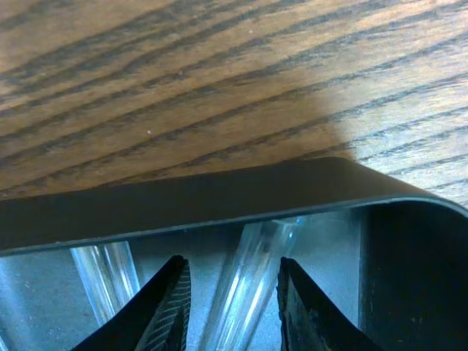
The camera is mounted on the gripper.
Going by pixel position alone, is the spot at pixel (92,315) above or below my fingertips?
below
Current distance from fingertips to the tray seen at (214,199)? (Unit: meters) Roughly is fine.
0.04 meters
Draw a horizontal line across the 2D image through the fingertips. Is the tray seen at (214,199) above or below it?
above
